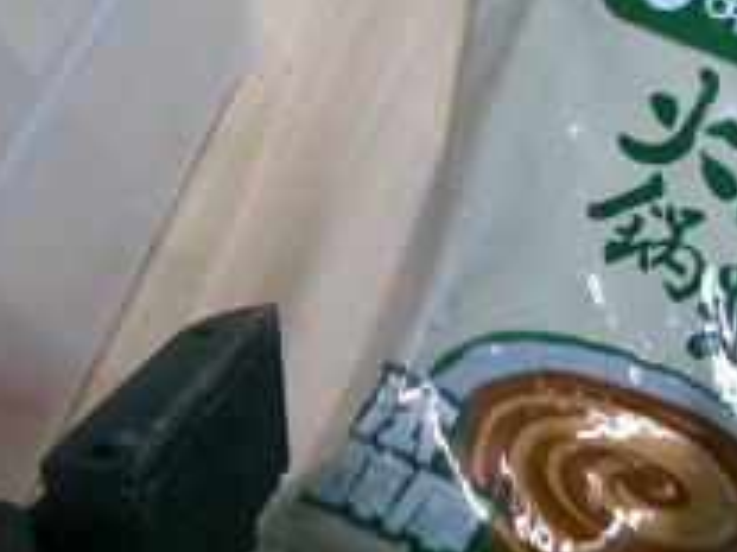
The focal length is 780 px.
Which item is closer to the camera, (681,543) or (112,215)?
(681,543)

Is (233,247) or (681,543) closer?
(681,543)

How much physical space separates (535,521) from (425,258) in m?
0.048

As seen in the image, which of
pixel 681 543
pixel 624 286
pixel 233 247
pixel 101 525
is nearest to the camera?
pixel 101 525

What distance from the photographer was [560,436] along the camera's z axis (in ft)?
0.362

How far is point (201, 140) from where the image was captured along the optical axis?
0.148 meters

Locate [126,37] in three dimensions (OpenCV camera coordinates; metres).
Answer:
(-0.032, -0.032, 0.113)

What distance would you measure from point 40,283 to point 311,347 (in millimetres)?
43

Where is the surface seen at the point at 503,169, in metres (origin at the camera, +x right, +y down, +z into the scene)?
(0.024, -0.019, 0.136)

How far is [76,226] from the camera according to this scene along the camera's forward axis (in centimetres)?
11.8

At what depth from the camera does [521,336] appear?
4.69 inches

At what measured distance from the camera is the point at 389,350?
12.2 cm

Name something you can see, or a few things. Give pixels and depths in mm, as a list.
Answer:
- packet (713, 318): 122 mm

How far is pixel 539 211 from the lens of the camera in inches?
5.14

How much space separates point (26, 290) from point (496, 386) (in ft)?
0.214

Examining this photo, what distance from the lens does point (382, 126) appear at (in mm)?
155

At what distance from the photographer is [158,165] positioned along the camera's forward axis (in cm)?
13.5

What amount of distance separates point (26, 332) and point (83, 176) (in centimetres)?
2.3
